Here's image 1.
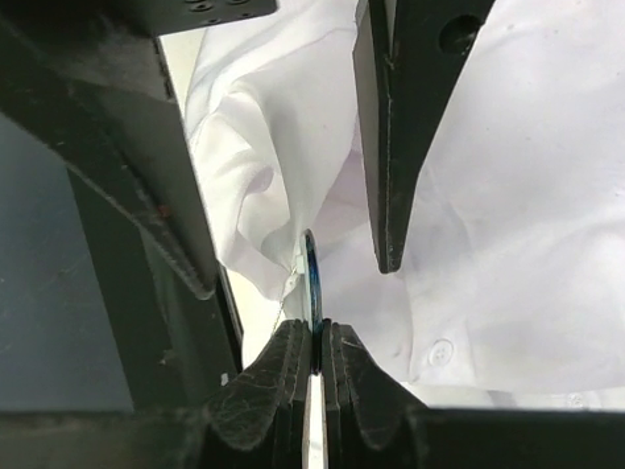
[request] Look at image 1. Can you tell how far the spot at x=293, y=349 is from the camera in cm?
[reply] Approximately 11.3 centimeters
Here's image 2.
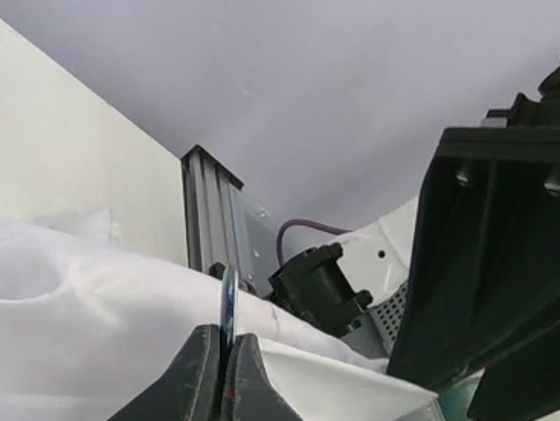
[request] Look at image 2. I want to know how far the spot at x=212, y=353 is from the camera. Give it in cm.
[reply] Approximately 12.0 centimeters
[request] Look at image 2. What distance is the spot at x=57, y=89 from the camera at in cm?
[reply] Approximately 59.6 centimeters
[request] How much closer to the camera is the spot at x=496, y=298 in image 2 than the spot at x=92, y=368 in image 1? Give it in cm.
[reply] 35.2 centimeters
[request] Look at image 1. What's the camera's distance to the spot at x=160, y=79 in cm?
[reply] Approximately 14.2 centimeters
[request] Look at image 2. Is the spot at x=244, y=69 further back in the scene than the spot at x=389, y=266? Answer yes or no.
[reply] Yes
